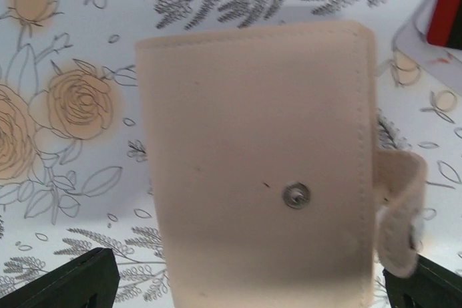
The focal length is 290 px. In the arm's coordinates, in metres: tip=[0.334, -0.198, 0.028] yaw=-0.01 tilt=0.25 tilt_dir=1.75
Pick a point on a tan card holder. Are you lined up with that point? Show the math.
Tan card holder: at (277, 180)
Spot straight below the gripper: (252, 261)
Gap right in the picture ≈ 0.009 m
Gap up in the picture ≈ 0.028 m
Picture right, in the arm's axes = (cos(yaw), sin(yaw)) = (cos(-0.01), sin(-0.01)) = (1.000, -0.010)
Picture up, in the arm's axes = (-sin(yaw), cos(yaw)) = (0.010, 1.000)
Move = gap right × picture right + gap up × picture up = 0.009 × (1.000, -0.010) + 0.028 × (0.010, 1.000) = (0.009, 0.028) m
New position = tip + move = (0.334, -0.198) + (0.009, 0.028) = (0.343, -0.170) m
Length of the move = √(0.009² + 0.028²) = 0.029 m
Lined up (within 0.02 m)? 0.029 ≥ 0.02, so no
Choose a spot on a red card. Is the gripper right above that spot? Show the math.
Red card: at (458, 31)
Spot straight below the gripper: (252, 261)
Gap right in the picture ≈ 0.068 m
Gap up in the picture ≈ 0.073 m
Picture right, in the arm's axes = (cos(yaw), sin(yaw)) = (cos(-0.01), sin(-0.01)) = (1.000, -0.010)
Picture up, in the arm's axes = (-sin(yaw), cos(yaw)) = (0.010, 1.000)
Move = gap right × picture right + gap up × picture up = 0.068 × (1.000, -0.010) + 0.073 × (0.010, 1.000) = (0.069, 0.072) m
New position = tip + move = (0.334, -0.198) + (0.069, 0.072) = (0.403, -0.126) m
Length of the move = √(0.069² + 0.072²) = 0.100 m
Lined up (within 0.02 m)? 0.100 ≥ 0.02, so no
